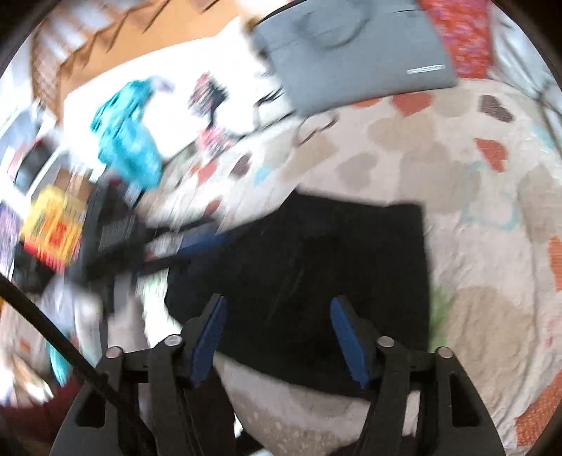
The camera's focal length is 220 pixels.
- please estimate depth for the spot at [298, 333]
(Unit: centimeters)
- 20.1 centimeters
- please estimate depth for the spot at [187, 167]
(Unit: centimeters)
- 70.8 centimeters
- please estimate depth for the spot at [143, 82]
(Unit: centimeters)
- 54.9 centimeters
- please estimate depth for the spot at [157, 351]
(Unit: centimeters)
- 6.6 centimeters
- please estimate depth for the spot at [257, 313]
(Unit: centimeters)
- 24.1 centimeters
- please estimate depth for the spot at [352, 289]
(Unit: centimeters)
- 19.0 centimeters
